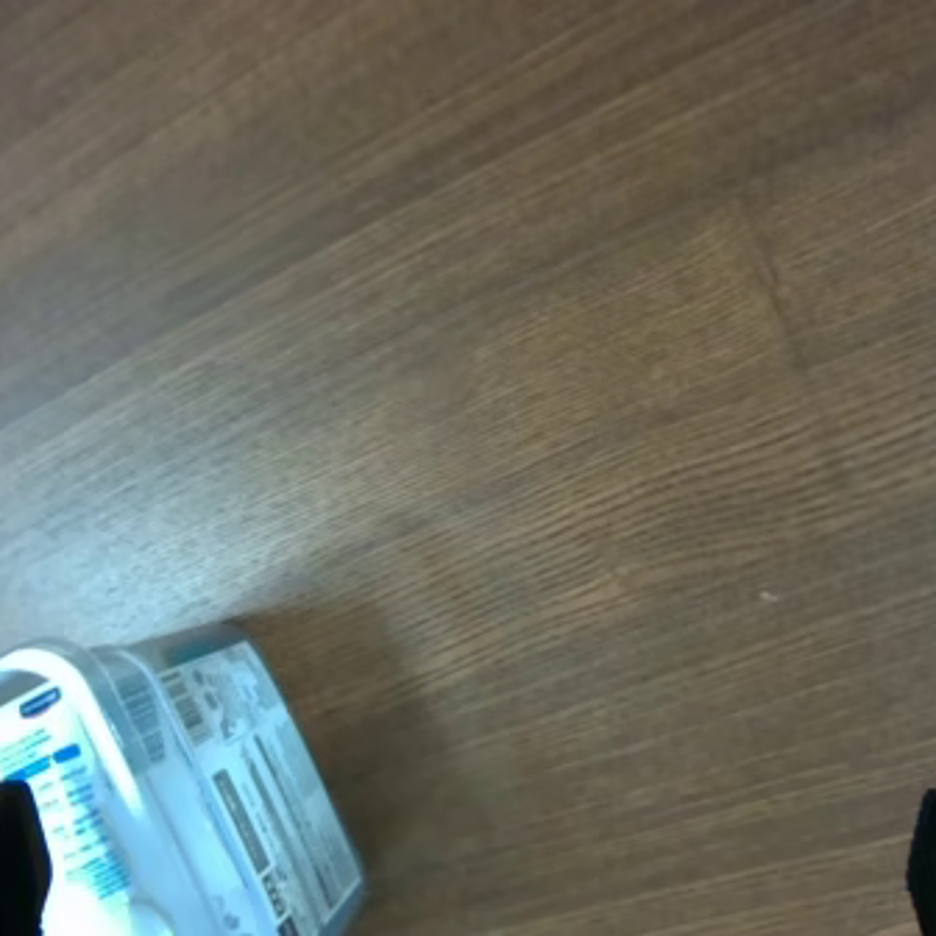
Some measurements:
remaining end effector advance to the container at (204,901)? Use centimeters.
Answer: 9.6 cm
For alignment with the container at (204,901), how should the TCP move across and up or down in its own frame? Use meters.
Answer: Left 0.077 m, down 0.120 m
